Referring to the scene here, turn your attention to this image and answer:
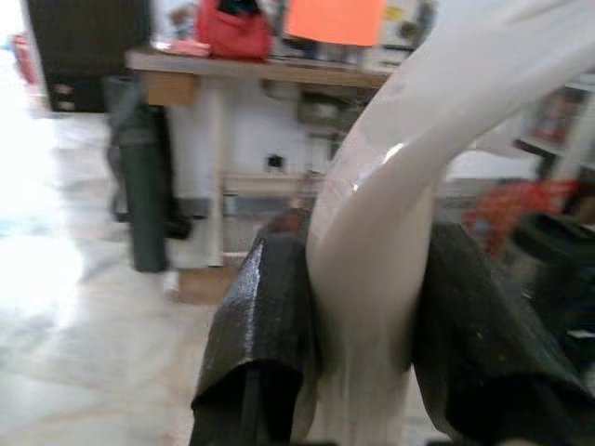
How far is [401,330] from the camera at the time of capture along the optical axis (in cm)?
7.0

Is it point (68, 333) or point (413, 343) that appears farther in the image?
point (68, 333)

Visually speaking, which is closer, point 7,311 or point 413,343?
point 413,343

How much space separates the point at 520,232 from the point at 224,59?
0.926 m

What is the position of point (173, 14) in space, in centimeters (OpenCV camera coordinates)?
(-39.7, -64.3, 118.2)

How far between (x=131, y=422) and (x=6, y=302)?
0.580 m

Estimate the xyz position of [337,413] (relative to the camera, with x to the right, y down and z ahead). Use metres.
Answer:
(0.008, 0.041, 0.079)

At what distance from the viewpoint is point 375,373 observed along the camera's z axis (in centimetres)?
7.5

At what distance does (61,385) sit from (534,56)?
1116 millimetres

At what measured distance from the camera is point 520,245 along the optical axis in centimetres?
101.8

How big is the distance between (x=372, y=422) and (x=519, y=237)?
1.118m

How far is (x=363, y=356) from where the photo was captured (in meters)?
0.071

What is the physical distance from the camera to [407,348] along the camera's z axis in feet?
0.243

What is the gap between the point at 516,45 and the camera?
73 millimetres

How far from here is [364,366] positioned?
73 millimetres

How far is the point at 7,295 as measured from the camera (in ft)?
3.658

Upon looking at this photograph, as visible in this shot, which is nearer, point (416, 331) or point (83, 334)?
point (416, 331)
